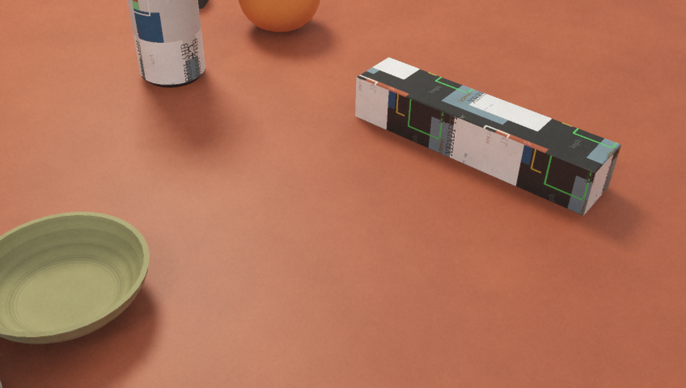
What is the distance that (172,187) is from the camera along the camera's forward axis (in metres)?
0.49

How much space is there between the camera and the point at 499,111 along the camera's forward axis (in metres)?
0.50

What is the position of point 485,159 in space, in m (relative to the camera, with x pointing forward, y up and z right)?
(0.496, 0.023, 0.097)

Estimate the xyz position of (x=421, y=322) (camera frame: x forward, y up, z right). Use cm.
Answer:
(39.5, -6.9, 4.3)

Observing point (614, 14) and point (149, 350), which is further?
point (614, 14)

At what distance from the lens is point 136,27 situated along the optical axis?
1.842ft

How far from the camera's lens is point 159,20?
549 millimetres

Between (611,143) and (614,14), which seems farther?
(614,14)

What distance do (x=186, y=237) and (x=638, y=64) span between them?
0.42m

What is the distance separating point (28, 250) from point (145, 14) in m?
0.21

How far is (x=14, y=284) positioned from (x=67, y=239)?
3.8 centimetres

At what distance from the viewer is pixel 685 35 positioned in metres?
0.68

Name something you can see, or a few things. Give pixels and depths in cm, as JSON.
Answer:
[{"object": "bowl", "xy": [68, 276], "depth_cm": 41.3}, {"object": "box", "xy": [488, 133], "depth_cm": 48.4}]

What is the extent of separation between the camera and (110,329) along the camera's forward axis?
38.8cm

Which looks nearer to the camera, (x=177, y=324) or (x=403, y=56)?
(x=177, y=324)

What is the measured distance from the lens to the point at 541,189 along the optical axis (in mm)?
479

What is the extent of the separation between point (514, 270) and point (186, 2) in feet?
1.03

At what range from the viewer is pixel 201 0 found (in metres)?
0.70
